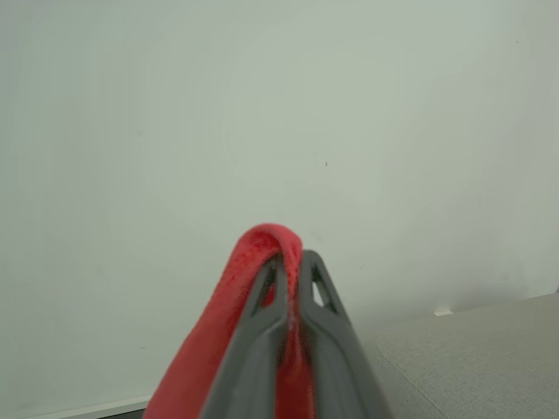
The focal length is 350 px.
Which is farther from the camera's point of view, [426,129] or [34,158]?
[426,129]

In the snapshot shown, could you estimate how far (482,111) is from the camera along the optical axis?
0.90 meters

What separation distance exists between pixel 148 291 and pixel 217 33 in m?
0.46

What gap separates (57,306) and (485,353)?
751 mm

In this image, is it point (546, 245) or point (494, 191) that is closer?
point (494, 191)

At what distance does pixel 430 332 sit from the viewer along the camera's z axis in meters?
0.66

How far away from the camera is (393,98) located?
764 millimetres

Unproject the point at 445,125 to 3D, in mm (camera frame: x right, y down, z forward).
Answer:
(403, -204, 857)

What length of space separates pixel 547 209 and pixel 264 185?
3.640 feet

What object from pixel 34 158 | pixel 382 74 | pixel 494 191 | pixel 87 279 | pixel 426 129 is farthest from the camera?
pixel 494 191

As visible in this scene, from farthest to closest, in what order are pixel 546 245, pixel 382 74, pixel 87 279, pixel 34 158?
pixel 546 245, pixel 382 74, pixel 87 279, pixel 34 158

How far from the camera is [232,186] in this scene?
66.0 centimetres

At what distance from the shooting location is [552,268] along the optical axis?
141.5 cm

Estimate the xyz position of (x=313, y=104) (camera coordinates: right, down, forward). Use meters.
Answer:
(0.065, -0.201, 0.682)

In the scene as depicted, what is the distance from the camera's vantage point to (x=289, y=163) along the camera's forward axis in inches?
27.58

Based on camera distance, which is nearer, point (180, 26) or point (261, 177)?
point (180, 26)

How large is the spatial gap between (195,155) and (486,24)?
2.399ft

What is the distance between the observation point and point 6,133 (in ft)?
1.59

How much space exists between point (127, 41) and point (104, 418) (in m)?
0.71

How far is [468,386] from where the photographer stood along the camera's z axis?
52.7 cm

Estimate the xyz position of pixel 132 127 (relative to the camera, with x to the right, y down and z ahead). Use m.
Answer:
(-0.229, -0.128, 0.556)

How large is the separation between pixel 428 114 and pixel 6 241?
857 mm

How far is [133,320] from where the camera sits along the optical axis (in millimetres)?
654
